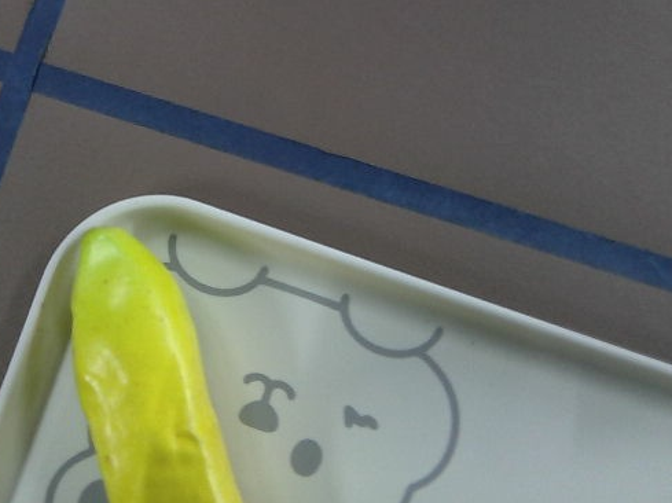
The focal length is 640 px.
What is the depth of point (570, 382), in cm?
18.6
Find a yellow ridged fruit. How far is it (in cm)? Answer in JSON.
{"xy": [140, 381], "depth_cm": 15.8}
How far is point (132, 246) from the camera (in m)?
0.172
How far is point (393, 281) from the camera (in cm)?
18.7
